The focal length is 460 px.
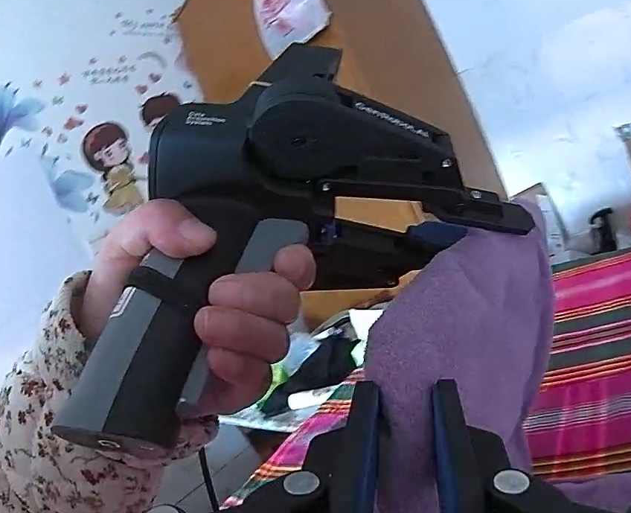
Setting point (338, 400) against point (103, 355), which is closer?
point (103, 355)

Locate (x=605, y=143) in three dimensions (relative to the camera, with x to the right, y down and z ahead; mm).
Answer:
(961, -400, 1286)

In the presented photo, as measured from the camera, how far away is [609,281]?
1.705ft

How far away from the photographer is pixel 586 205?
1423mm

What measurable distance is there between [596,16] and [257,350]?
5.105ft

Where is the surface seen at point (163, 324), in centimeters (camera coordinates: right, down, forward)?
(-5.2, 2.2, 14.9)

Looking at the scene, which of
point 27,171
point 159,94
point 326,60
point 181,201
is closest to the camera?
point 181,201

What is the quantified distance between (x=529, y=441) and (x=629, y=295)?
0.870 feet

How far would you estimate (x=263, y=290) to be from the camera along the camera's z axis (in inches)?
6.55

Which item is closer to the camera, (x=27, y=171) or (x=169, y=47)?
(x=27, y=171)

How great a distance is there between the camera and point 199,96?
74.02 inches

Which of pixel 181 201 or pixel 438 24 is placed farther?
pixel 438 24

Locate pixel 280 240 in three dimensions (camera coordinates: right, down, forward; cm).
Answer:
(-1.4, -0.7, 18.4)

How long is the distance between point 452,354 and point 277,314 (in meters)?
0.068

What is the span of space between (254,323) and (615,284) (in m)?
0.535

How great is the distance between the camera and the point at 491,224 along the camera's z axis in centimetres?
21.1

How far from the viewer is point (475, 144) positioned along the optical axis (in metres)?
1.583

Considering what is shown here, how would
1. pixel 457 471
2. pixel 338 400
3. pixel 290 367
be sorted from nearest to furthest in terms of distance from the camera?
pixel 457 471
pixel 338 400
pixel 290 367

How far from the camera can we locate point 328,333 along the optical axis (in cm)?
125.2

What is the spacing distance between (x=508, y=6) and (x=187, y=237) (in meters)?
1.633

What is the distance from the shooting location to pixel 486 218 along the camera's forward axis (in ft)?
0.701

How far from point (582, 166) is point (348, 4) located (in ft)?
3.196

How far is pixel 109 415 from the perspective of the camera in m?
0.129
